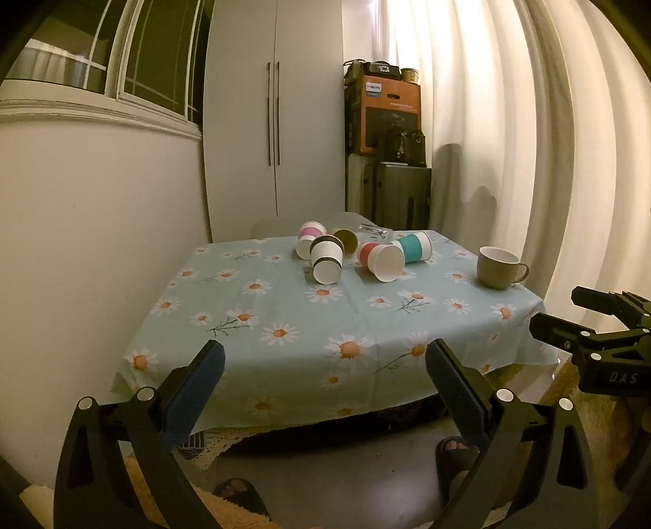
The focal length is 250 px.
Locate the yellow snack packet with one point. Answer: I can't see the yellow snack packet here.
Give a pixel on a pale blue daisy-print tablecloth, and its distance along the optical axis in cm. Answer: [284, 309], 40.8 centimeters
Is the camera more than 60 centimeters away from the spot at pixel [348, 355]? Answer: No.
